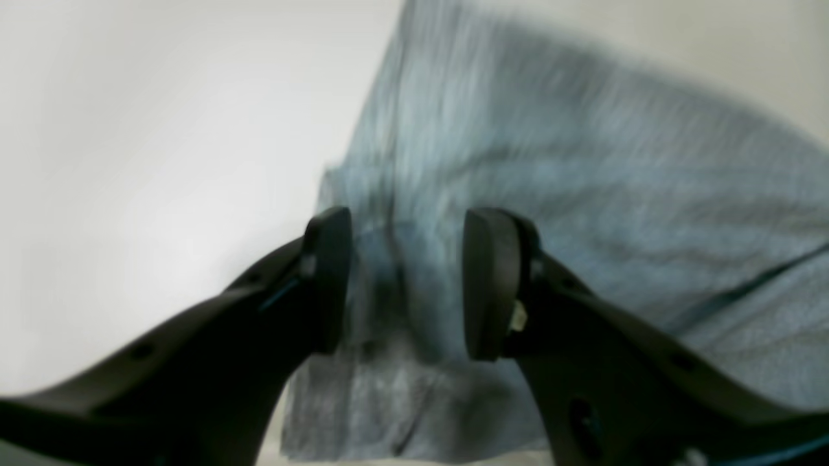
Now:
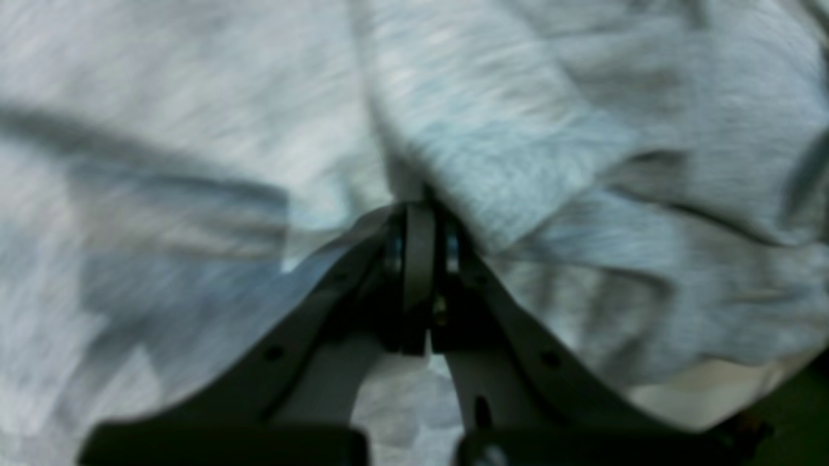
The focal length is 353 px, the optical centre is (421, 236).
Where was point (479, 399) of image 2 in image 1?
on the gripper
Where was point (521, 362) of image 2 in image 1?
on the gripper
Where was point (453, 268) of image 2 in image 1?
on the gripper
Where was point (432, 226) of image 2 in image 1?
on the gripper
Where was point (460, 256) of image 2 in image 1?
on the gripper
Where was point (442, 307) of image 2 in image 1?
on the gripper
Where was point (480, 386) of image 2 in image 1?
on the gripper
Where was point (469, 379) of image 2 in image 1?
on the gripper
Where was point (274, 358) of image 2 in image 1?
on the gripper
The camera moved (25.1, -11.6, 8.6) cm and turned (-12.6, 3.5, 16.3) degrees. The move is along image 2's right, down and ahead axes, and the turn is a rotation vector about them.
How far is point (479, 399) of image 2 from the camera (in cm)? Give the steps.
Match in image 1: it moves with the camera, so can't triangulate
Depth by eye: about 8.2 cm
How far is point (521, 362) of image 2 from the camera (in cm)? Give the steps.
Match in image 1: it moves with the camera, so can't triangulate
Depth by eye: about 6.2 cm
